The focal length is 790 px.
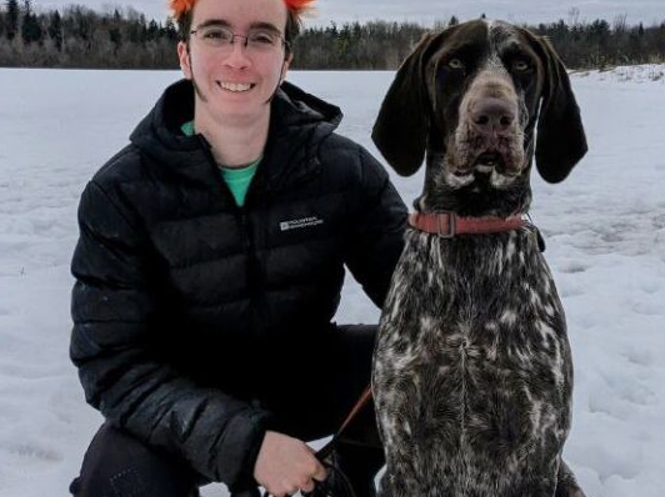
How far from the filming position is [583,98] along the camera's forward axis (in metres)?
18.1

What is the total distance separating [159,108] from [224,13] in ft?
1.20

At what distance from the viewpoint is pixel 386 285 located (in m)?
2.71

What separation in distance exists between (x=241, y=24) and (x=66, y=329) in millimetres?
2547

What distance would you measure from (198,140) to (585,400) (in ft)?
6.69

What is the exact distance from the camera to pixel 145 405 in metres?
2.22

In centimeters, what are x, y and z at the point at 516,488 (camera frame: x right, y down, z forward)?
(48, 62, 204)

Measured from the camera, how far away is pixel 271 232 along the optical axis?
245 centimetres

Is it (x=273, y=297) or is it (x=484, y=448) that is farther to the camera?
(x=273, y=297)

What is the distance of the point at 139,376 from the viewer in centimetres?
225

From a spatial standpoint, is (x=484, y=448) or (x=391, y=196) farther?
(x=391, y=196)

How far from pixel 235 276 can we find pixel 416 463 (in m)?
0.80

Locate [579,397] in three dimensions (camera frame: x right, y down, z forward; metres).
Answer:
(1.06, 0.64, 3.38)

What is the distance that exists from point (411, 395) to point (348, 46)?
186 ft

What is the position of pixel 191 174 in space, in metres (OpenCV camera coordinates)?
(-0.41, -0.22, 2.34)

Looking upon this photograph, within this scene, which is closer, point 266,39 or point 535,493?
point 535,493

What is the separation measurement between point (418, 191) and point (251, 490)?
17.0 ft

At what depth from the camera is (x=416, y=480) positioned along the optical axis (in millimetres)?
2061

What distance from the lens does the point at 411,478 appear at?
2067mm

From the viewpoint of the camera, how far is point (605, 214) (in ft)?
21.4

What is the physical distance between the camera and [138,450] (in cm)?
226
